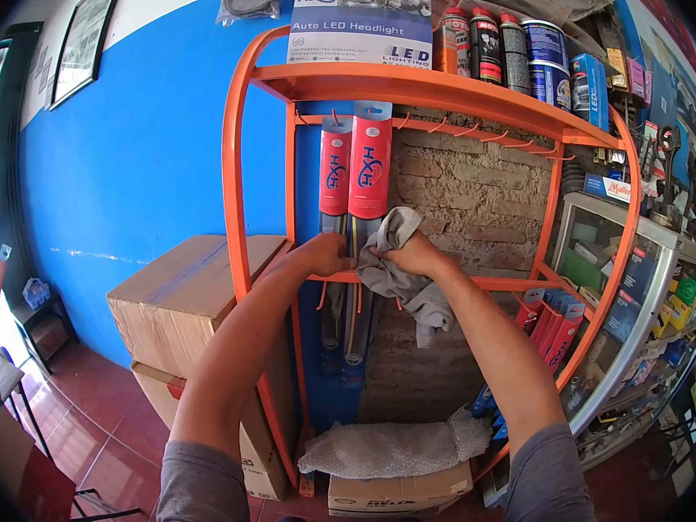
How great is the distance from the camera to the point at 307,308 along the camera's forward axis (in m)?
0.706

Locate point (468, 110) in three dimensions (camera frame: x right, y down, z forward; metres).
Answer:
(0.264, -0.328, 0.474)

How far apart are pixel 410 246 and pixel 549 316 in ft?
1.198

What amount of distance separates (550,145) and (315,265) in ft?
2.213

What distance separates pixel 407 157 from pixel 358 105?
226 millimetres

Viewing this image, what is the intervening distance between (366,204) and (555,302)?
0.458 meters

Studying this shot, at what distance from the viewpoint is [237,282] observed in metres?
0.357

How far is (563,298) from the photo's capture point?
0.435 m

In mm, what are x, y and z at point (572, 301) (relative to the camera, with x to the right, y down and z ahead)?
(486, 88, 420)

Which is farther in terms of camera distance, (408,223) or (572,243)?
(572,243)

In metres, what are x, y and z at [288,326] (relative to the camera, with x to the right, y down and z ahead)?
(-0.174, 0.193, 0.760)

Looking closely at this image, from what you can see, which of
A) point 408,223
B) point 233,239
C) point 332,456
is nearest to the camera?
point 233,239

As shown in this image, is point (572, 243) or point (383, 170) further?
point (572, 243)

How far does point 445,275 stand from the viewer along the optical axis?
0.376m

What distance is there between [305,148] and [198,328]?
0.434 meters

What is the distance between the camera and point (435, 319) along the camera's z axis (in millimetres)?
386

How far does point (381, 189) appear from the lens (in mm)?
449

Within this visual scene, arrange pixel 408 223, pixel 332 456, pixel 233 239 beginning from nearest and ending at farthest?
pixel 233 239 < pixel 408 223 < pixel 332 456

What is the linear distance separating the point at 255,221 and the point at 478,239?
1.889ft

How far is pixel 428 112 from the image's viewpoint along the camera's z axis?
0.534 meters

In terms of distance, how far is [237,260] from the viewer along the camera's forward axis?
34.3 centimetres

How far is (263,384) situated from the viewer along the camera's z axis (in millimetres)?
451

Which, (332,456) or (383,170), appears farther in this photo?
(332,456)
